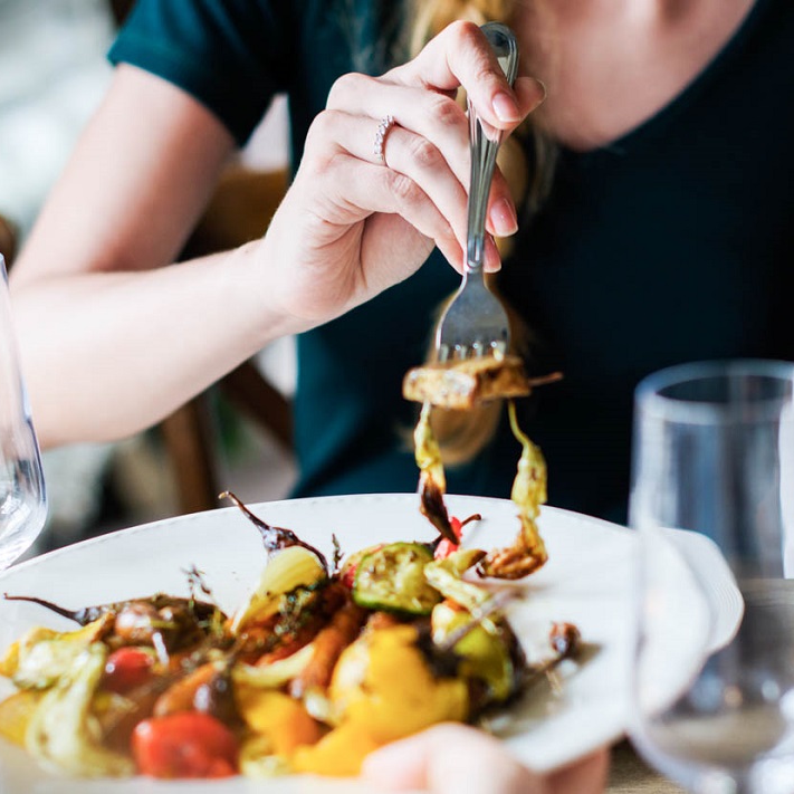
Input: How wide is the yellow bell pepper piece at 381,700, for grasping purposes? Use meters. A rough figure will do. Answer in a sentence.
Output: The yellow bell pepper piece at 381,700 has a width of 0.04 m.
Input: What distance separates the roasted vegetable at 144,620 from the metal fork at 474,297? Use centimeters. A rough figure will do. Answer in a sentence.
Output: As the crow flies, the roasted vegetable at 144,620 to the metal fork at 474,297 is 22 cm.
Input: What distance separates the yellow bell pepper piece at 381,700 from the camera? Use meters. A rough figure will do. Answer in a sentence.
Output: The camera is separated from the yellow bell pepper piece at 381,700 by 0.78 m.
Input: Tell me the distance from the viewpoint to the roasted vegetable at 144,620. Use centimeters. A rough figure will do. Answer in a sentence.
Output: Looking through the camera, the roasted vegetable at 144,620 is about 85 cm away.
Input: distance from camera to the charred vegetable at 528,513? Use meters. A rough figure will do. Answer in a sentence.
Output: The charred vegetable at 528,513 is at a depth of 0.91 m.
